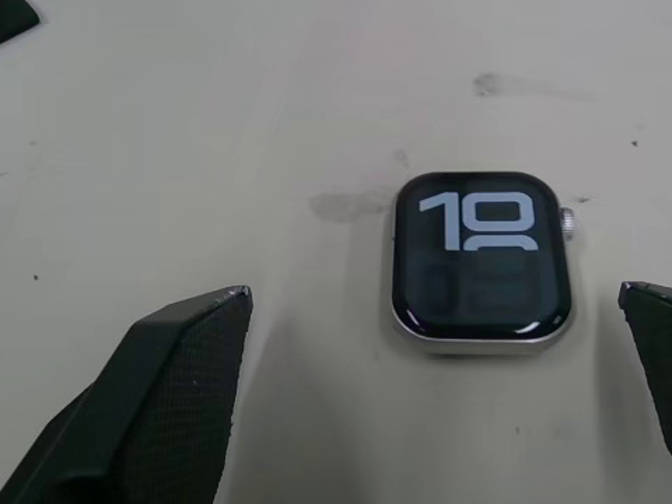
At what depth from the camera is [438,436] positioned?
0.324 ft

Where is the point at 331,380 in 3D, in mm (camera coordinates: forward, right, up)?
(106, -1, -24)

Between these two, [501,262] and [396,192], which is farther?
[396,192]

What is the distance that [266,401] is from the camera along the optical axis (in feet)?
0.345

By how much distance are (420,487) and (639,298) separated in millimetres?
50

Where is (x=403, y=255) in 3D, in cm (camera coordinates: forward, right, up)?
(10.9, 1.4, -0.1)

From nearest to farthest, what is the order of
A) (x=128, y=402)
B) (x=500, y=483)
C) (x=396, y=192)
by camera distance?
(x=128, y=402), (x=500, y=483), (x=396, y=192)

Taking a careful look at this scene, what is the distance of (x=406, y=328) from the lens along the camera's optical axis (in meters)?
0.102

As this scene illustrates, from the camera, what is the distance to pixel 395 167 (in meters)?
0.130

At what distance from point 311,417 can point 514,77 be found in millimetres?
101

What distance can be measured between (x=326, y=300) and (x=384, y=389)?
2.2cm

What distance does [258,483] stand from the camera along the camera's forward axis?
97 millimetres

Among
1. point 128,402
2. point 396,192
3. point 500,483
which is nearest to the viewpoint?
point 128,402

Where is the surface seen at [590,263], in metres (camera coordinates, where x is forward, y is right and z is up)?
(0.109, 0.052, -0.002)

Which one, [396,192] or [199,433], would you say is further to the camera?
[396,192]

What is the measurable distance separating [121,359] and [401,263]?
56 mm

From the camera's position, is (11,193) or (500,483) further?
(11,193)

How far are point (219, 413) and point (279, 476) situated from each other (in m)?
0.021

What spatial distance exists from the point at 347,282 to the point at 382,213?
0.73 inches

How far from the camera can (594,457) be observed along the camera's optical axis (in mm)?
93

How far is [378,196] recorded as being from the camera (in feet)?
0.414

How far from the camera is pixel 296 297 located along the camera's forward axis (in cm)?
11.5

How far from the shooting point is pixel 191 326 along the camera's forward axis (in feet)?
0.254
